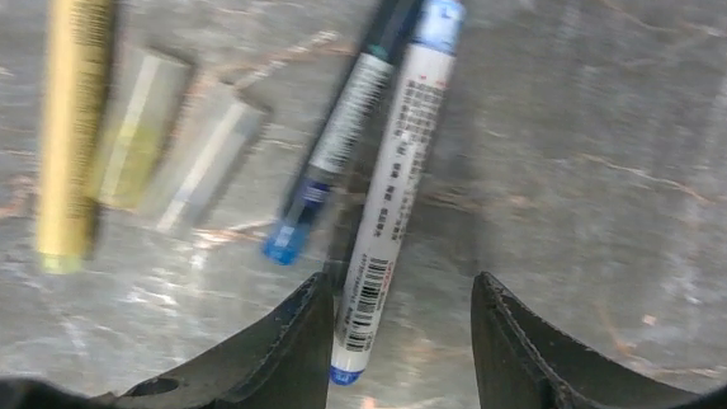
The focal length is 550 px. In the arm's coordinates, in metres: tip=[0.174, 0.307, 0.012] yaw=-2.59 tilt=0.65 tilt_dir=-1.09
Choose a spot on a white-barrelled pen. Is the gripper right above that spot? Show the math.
White-barrelled pen: at (404, 150)
Spot straight below the gripper: (401, 277)
Error right in the image ≈ 0.000 m
Error up in the image ≈ 0.036 m
Image right, in the arm's axes = (cos(yaw), sin(yaw)) = (cos(-2.59), sin(-2.59)) = (-0.852, -0.524)
Image up, in the arm's axes = (-sin(yaw), cos(yaw)) = (0.524, -0.852)
Move = error right × image right + error up × image up = 0.000 × (-0.852, -0.524) + 0.036 × (0.524, -0.852) = (0.019, -0.031) m
Goal = tip + move = (0.174, 0.307) + (0.019, -0.031) = (0.193, 0.276) m
Distance to move = √(0.019² + (-0.031)²) = 0.036 m
Lined up (within 0.02 m)? 0.036 ≥ 0.02, so no
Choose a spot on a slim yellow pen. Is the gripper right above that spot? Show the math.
Slim yellow pen: at (76, 93)
Spot straight below the gripper: (401, 277)
Error right in the image ≈ -0.076 m
Error up in the image ≈ 0.050 m
Image right, in the arm's axes = (cos(yaw), sin(yaw)) = (cos(-2.59), sin(-2.59)) = (-0.852, -0.524)
Image up, in the arm's axes = (-sin(yaw), cos(yaw)) = (0.524, -0.852)
Move = error right × image right + error up × image up = -0.076 × (-0.852, -0.524) + 0.050 × (0.524, -0.852) = (0.091, -0.003) m
Goal = tip + move = (0.174, 0.307) + (0.091, -0.003) = (0.265, 0.304) m
Distance to move = √(0.091² + (-0.003)²) = 0.091 m
Lined up (within 0.02 m)? 0.091 ≥ 0.02, so no
